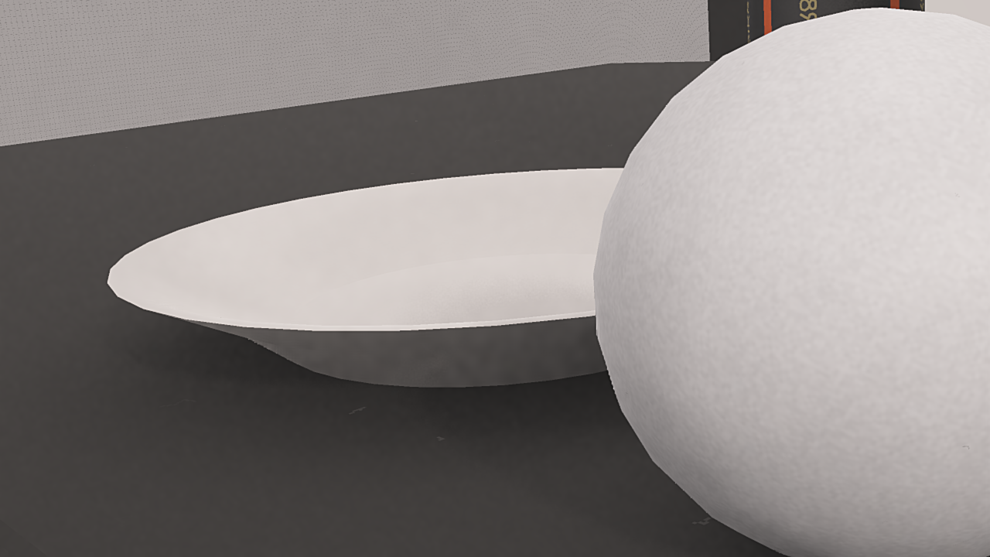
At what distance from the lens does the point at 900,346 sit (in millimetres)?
113

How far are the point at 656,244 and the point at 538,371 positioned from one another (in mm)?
97

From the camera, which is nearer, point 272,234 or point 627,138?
point 272,234

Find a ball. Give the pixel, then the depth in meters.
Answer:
[815,287], 0.115 meters

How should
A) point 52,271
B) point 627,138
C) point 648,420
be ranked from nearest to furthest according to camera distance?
1. point 648,420
2. point 52,271
3. point 627,138

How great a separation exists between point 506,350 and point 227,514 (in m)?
0.058

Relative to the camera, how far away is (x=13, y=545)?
0.577 ft

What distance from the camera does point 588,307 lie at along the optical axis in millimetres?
262

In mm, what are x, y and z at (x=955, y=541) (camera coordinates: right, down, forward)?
(48, 27, 124)

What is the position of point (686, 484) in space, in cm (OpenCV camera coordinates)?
(2.2, 2.4, 13.7)

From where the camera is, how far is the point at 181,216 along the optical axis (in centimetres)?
45.7

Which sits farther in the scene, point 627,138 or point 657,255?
point 627,138

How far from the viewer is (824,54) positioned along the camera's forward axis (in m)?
0.126

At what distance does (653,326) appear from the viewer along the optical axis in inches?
5.04

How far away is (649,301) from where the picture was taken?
0.128m

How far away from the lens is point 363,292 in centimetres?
29.3

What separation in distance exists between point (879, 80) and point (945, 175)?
1.3 cm
